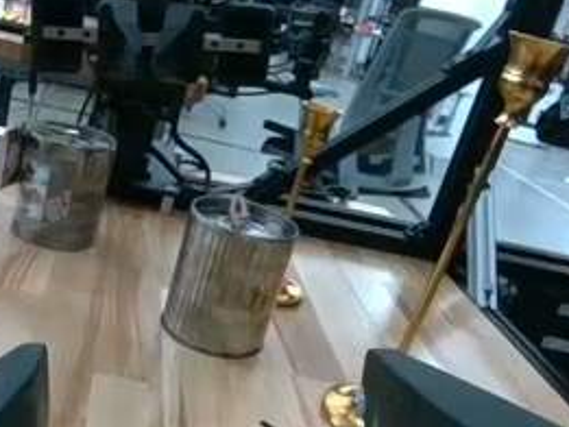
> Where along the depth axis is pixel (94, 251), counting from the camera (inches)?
23.2
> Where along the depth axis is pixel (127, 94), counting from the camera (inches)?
27.0
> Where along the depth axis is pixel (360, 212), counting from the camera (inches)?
35.6
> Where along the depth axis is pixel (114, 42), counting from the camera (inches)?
20.9
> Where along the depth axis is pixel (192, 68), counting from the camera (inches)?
21.7
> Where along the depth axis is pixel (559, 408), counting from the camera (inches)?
23.4
